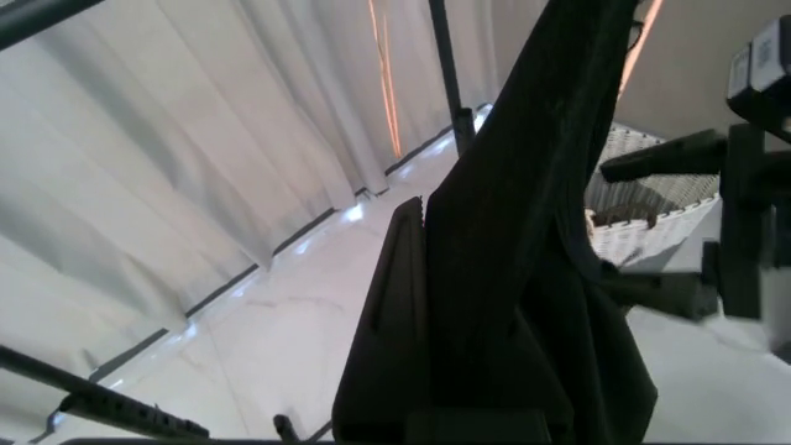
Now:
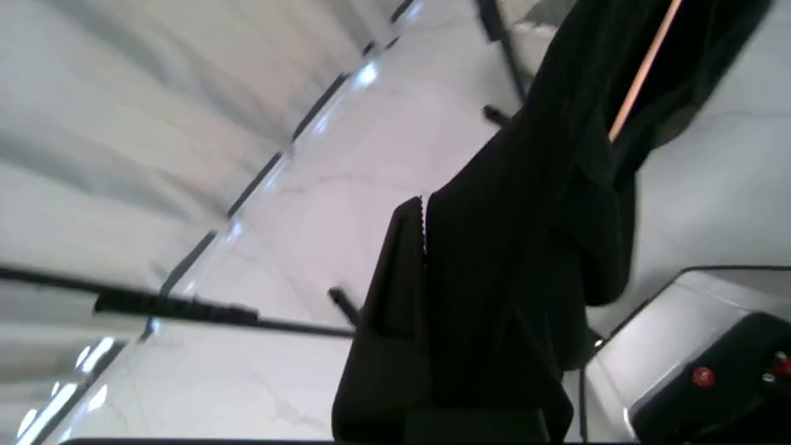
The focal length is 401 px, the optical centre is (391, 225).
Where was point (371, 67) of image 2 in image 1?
[359, 207]
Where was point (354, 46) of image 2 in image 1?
[348, 187]
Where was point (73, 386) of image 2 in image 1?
out of view
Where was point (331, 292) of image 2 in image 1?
[277, 419]
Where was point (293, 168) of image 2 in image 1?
[266, 282]
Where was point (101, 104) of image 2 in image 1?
[108, 190]
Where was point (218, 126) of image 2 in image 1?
[207, 229]
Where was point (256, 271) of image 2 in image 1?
[199, 380]
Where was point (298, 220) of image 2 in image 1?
[258, 335]
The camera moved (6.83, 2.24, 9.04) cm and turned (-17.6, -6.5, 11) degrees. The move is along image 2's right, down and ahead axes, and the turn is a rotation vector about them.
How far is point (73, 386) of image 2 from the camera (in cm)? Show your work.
In image 1: out of view, so can't triangulate
Estimated depth ≈ 159.5 cm
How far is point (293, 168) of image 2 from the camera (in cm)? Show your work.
In image 1: (266, 282)
Lens distortion: small
With the camera's turn undone = (266, 282) rotated by (17.6, 6.5, -11) degrees = (316, 177)
Parallax in x = 316 - 293 = 23 px
Pixels from centre = 316 - 391 = -75 px
Depth = (focal length × move right - pixels from centre × move ahead) / parallax = (401 × 6.83 - (-75) × 9.04) / 23 = (2738.83 - (-678)) / 23 = 3416.83 / 23 = 148.6 cm
